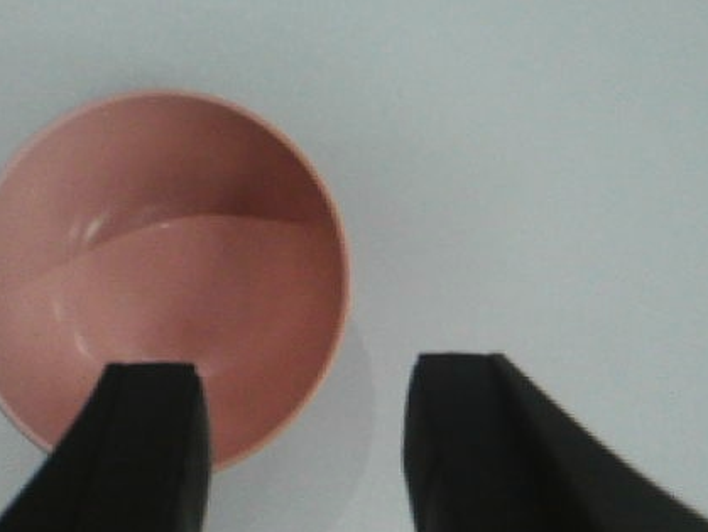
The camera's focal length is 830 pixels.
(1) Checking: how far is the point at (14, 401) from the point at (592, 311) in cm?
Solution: Approx. 22.4 cm
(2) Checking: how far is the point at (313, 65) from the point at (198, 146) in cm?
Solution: Approx. 6.9 cm
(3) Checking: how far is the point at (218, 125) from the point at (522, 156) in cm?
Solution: Approx. 13.2 cm
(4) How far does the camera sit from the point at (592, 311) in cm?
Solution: Approx. 35.0 cm
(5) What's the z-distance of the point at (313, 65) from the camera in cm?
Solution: Approx. 35.4 cm
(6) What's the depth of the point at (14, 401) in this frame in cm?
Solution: Approx. 27.4 cm
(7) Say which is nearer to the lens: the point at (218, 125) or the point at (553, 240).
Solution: The point at (218, 125)
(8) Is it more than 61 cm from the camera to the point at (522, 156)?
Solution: No
